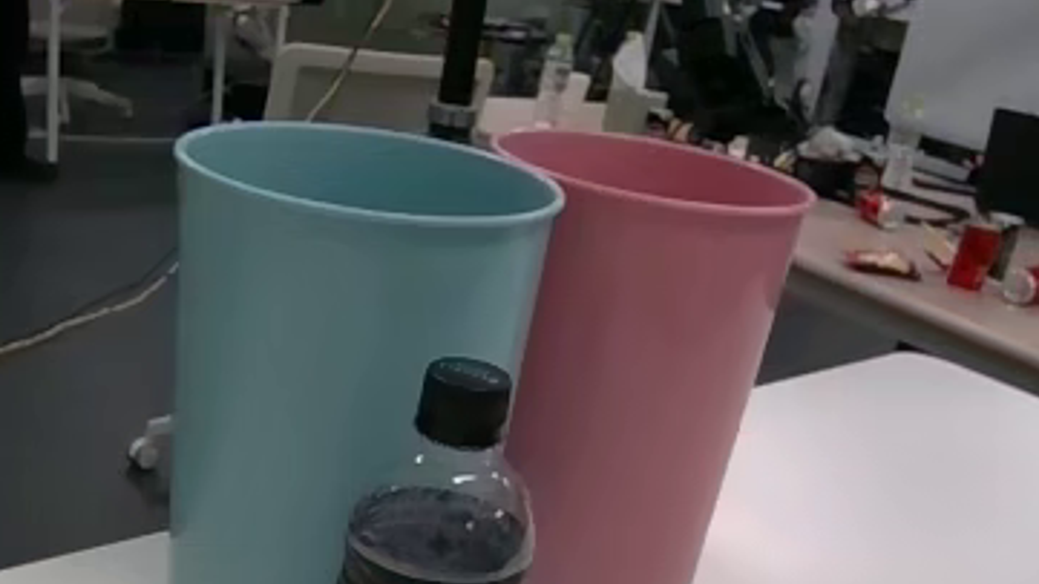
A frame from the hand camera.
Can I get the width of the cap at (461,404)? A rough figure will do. 3 centimeters.
